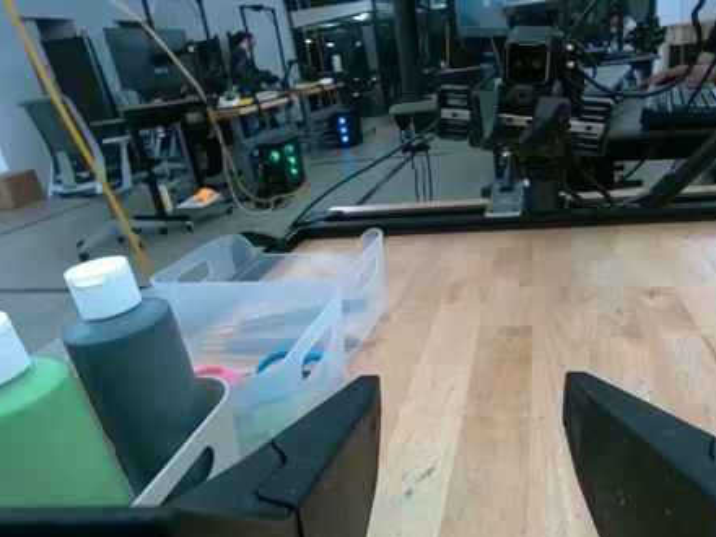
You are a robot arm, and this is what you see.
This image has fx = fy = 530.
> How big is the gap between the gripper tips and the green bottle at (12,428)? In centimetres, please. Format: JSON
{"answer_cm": 18.2}
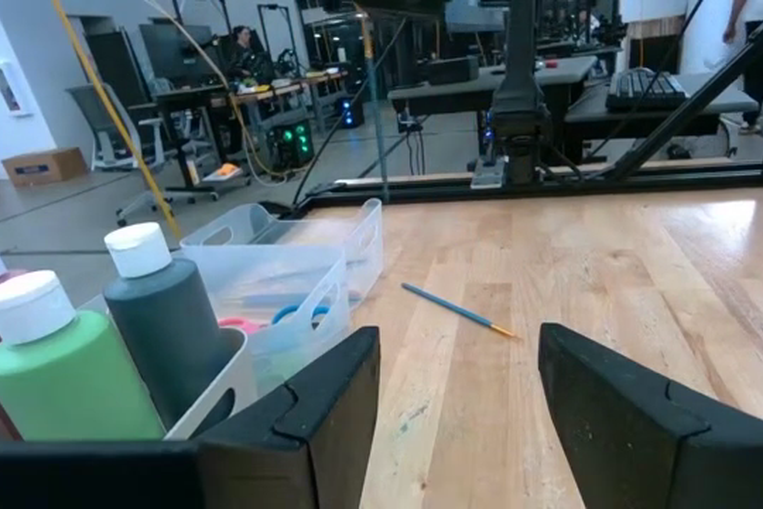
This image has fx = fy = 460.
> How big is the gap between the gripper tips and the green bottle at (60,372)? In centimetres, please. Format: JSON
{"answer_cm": 18.2}
